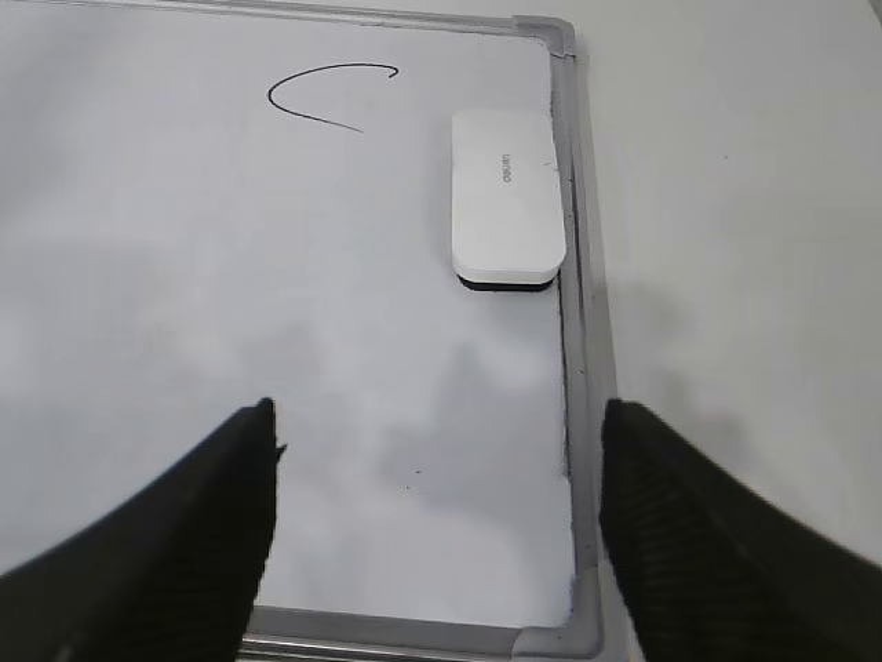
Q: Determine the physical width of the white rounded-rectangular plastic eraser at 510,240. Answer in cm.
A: 6.0 centimetres
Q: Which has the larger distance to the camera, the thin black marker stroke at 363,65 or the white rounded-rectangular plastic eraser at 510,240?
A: the thin black marker stroke
